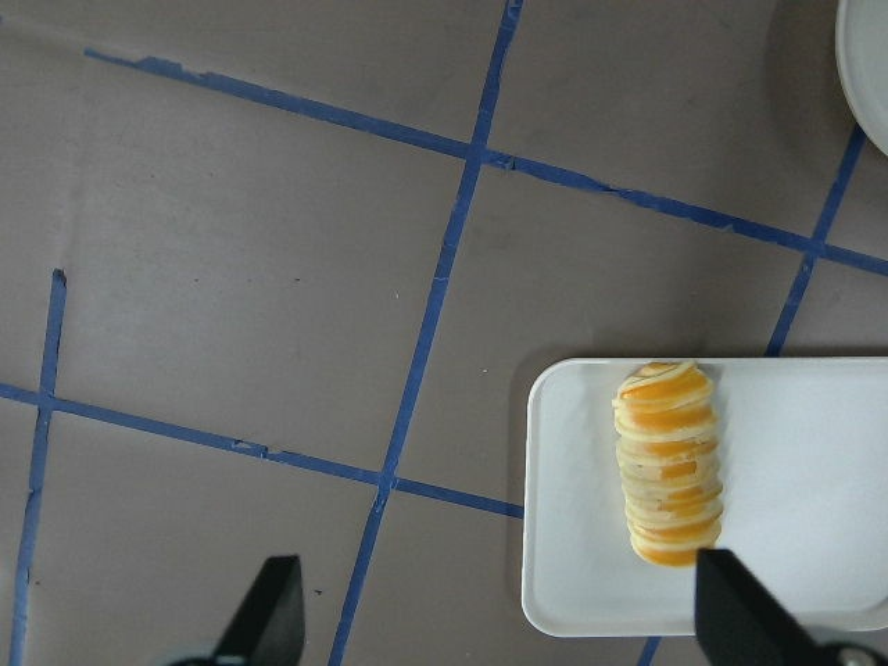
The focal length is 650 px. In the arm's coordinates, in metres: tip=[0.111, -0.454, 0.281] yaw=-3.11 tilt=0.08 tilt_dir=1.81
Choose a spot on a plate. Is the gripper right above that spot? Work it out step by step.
Plate: pixel (802, 447)
Where the gripper would land: (457, 337)
Gap right in the picture: about 0.245 m
Gap up in the picture: about -0.089 m
Picture right, in the arm's axes = (cos(yaw), sin(yaw)) = (cos(-3.11), sin(-3.11)) = (-1.000, -0.032)
Picture up, in the arm's axes = (-sin(yaw), cos(yaw)) = (0.032, -1.000)
Move = gap right * picture right + gap up * picture up = 0.245 * (-1.000, -0.032) + (-0.089) * (0.032, -1.000) = (-0.248, 0.081) m
Target = tip + move = (0.111, -0.454) + (-0.248, 0.081) = (-0.137, -0.373) m
Length of the move = sqrt((-0.248)^2 + 0.081^2) = 0.261 m
Lined up (within 0.02 m)? 0.261 >= 0.02, so no
